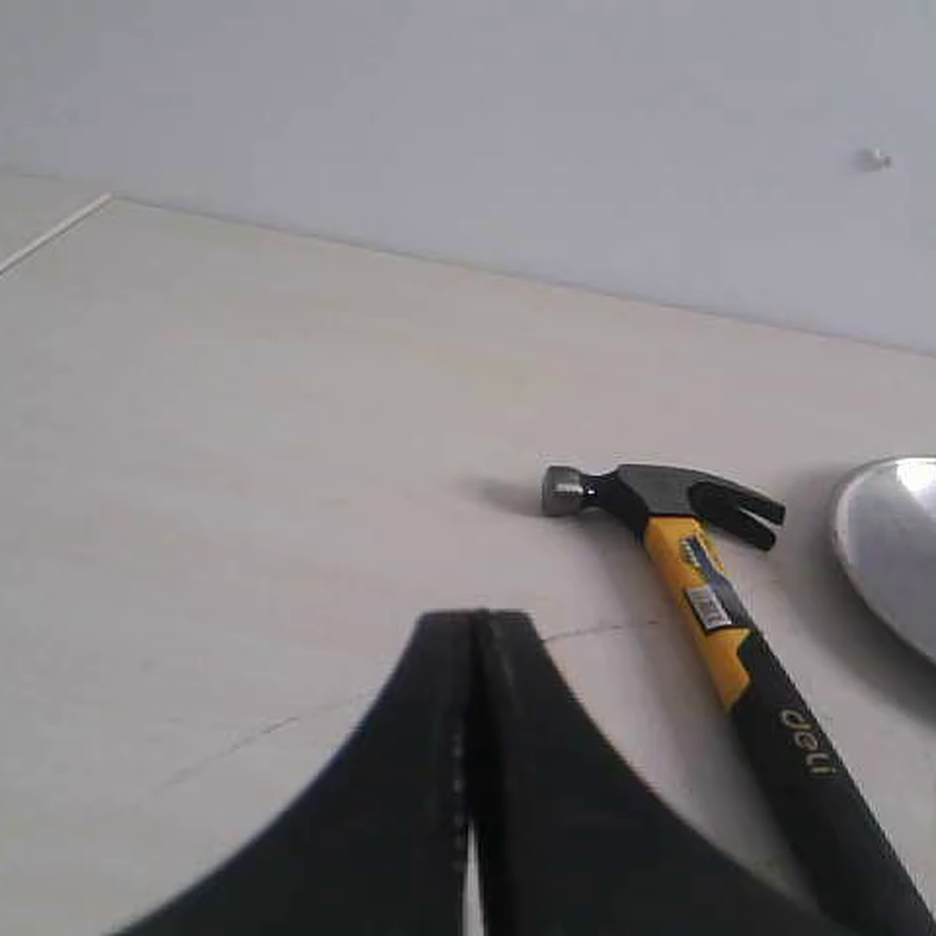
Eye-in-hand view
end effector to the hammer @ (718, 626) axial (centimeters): 22.9
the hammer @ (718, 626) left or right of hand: right
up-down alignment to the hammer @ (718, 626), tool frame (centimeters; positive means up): -13.8
